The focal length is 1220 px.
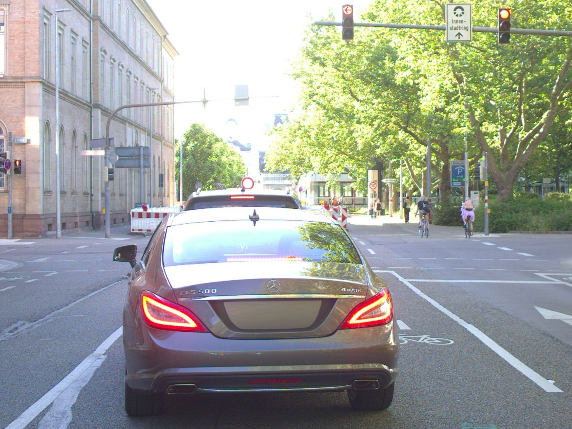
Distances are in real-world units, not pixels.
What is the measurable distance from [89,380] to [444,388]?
9.92 ft

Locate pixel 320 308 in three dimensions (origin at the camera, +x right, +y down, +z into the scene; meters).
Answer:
(0.21, 0.57, 7.53)

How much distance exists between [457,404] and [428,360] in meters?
2.46

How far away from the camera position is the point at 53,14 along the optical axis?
46435 mm

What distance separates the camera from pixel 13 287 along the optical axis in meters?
21.7

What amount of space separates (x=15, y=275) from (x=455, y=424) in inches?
726

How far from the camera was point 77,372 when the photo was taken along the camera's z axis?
11.0 metres

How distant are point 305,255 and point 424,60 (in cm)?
5062

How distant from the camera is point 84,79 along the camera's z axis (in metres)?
54.7

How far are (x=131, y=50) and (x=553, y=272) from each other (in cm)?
4431

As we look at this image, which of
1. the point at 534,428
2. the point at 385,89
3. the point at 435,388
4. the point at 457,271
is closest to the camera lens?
the point at 534,428

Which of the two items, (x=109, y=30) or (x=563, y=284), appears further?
(x=109, y=30)

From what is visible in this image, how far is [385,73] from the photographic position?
223ft

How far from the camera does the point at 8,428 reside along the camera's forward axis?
824 cm

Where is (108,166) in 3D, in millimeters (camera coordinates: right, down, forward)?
(-8522, -2307, 58685)

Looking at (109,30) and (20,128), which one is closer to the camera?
(20,128)

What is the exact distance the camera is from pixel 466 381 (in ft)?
33.6

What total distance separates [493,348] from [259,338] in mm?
5501

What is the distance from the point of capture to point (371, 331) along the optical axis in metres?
7.68

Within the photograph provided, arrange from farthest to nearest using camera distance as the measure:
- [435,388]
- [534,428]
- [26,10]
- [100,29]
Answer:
[100,29]
[26,10]
[435,388]
[534,428]

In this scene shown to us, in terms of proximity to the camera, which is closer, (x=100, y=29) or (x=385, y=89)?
(x=100, y=29)

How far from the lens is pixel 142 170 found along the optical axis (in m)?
71.6

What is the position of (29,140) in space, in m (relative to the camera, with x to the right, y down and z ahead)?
(-9.62, -2.76, 46.03)
